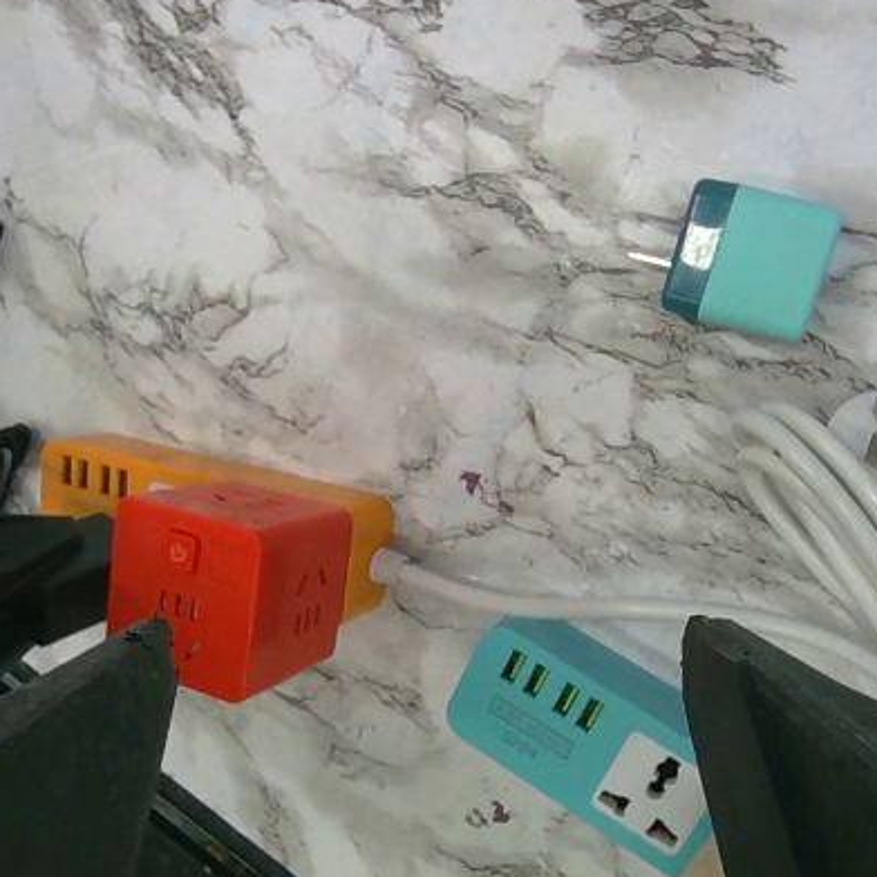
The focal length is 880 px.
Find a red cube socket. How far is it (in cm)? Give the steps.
Location: (240, 564)
Edge pixels: (110, 578), (343, 605)
Span in pixels = √((343 − 110)² + (605 − 578)²) = 235 px
Physical span ≈ 8.1 cm
Depth = focal length × physical span / span in pixels = 880 × 8.1 / 235 = 30.3 cm
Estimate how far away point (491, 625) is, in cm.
34.6
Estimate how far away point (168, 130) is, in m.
0.367
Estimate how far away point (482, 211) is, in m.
0.320
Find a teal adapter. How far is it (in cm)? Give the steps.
Location: (578, 721)
Edge pixels: (554, 800), (641, 670)
Span in pixels = √((641 − 554)² + (800 − 670)²) = 156 px
Physical span ≈ 5.6 cm
Depth = focal length × physical span / span in pixels = 880 × 5.6 / 156 = 31.6 cm
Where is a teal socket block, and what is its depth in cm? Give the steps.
Location: (752, 258)
Edge pixels: (676, 242), (824, 279)
Span in pixels = √((824 − 676)² + (279 − 242)²) = 153 px
Physical span ≈ 4.5 cm
Depth = focal length × physical span / span in pixels = 880 × 4.5 / 153 = 25.9 cm
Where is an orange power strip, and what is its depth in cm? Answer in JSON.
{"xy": [90, 470], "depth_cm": 37.3}
